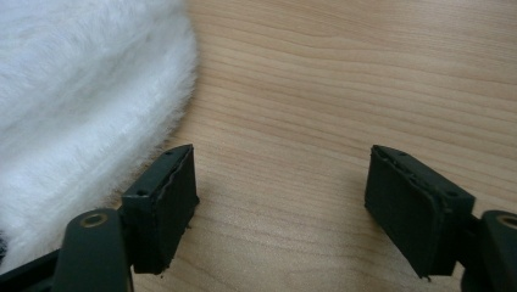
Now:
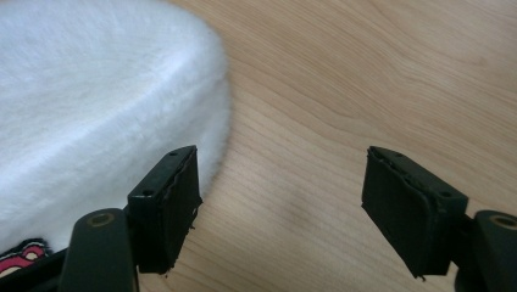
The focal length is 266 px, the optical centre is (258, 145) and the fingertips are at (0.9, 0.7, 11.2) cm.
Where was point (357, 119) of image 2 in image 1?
[336, 37]
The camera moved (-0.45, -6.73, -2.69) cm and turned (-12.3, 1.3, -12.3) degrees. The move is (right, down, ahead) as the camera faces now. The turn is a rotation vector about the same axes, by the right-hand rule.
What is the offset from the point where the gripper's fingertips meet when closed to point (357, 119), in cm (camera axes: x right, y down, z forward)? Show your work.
Match in image 1: (336, 37)
Lens distortion: small
With the camera's turn undone = (336, 37) rotated by (12.3, -1.3, 12.3) degrees = (368, -14)
Disparity in y = -14 - 119 = -133 px
Pixels from centre = -14 - 145 = -159 px
Depth = (focal length * move down - pixels from centre * move ahead) / disparity = (266 * (-6.73) - (-159) * (-2.69)) / (-133) = (-1790.18 - 427.71) / (-133) = -2217.89 / (-133) = 16.7 cm
Right of the camera = (x - centre x) * depth / focal length = (357 - 258) * 16.7 / 266 = 6.2 cm
Down from the camera = (y - centre y) * depth / focal length = (119 - 145) * 16.7 / 266 = -1.6 cm
Offset = (right, down, depth) - fingertips = (6.2, -1.6, 16.7) - (0.9, 0.7, 11.2) = (5.3, -2.3, 5.5) cm
Between the fingers? no
